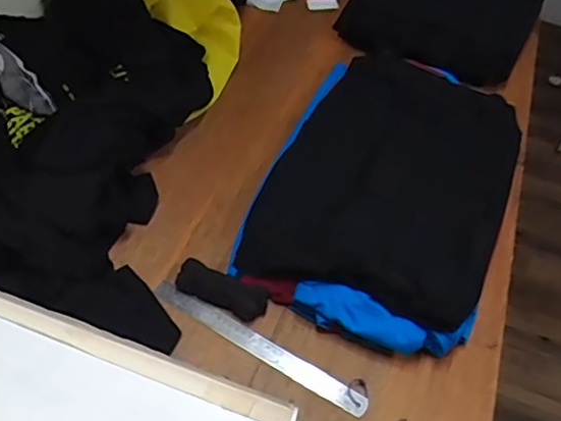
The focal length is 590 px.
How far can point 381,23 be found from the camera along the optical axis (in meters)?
1.175

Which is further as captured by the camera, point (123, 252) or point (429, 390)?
point (123, 252)

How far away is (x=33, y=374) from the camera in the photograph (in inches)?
22.19

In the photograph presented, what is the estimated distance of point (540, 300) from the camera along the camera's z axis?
5.922 feet

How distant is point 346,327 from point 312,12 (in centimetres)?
75.2

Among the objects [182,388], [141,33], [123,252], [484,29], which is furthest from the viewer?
[484,29]

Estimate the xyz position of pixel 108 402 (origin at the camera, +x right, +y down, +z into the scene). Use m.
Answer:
(-0.160, 0.178, 0.552)

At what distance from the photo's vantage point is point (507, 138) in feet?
3.298

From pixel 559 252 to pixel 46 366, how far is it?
5.745 feet

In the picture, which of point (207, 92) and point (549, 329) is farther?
point (549, 329)

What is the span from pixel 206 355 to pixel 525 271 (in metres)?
1.383

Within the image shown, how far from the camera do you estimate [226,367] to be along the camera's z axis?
772 millimetres

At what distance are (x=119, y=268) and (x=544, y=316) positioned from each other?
4.631 ft

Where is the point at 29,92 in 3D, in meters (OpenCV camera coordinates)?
(-0.372, -0.175, 0.890)

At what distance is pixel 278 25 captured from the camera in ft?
3.996

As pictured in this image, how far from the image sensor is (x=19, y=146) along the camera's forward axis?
2.836 ft

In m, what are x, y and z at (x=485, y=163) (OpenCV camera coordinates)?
(0.343, -0.078, 0.985)

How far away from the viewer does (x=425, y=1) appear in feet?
3.687

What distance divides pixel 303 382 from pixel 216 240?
0.840 feet

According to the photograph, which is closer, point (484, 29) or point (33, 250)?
point (33, 250)

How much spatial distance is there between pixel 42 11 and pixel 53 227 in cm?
47.4

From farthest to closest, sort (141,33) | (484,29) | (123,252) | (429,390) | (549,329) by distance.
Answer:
(549,329), (484,29), (141,33), (123,252), (429,390)

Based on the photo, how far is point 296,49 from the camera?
1200mm
